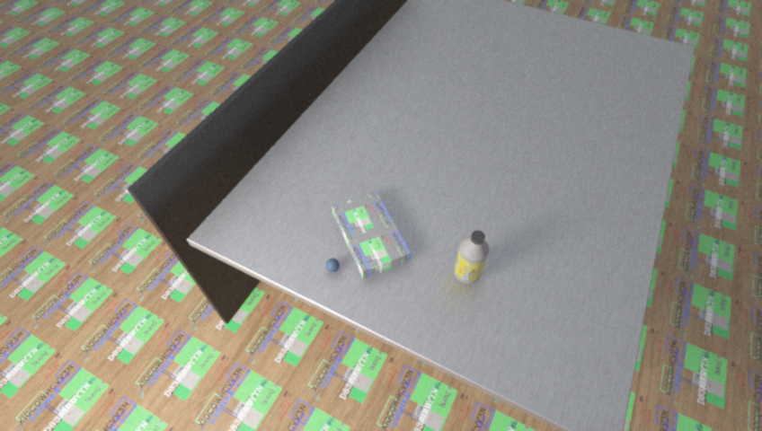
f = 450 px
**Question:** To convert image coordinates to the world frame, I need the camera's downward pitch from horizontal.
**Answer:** around 54 degrees

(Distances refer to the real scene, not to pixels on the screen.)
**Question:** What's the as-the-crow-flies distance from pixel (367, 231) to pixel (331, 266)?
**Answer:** around 0.132 meters

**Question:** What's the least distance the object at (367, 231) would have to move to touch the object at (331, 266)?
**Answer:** around 0.040 meters

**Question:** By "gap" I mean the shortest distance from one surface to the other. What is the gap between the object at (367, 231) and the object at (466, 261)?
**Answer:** around 0.110 meters

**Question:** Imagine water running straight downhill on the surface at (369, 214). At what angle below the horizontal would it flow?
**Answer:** around 0 degrees

